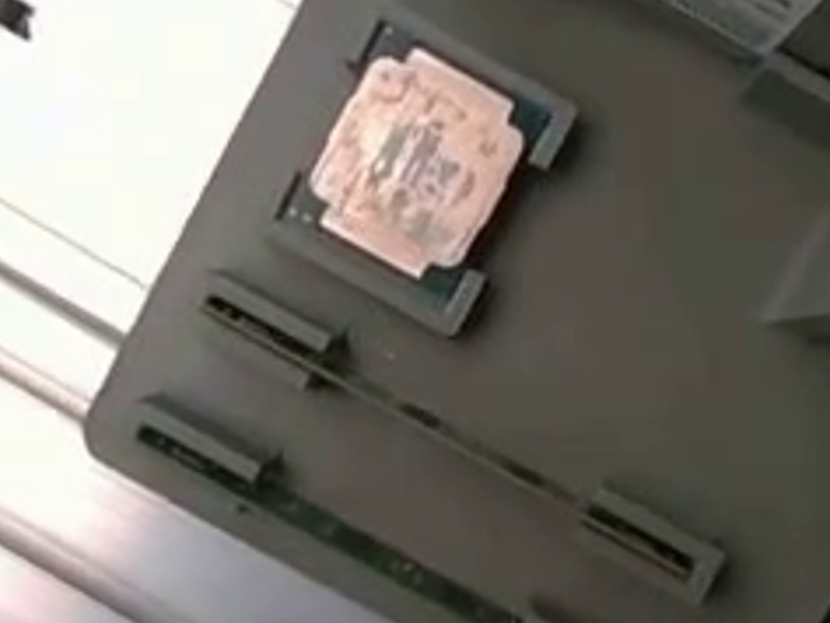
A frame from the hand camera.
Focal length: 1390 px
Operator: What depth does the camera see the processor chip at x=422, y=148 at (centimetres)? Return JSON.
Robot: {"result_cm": 33.7}
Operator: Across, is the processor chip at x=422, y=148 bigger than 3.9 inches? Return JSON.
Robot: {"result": false}
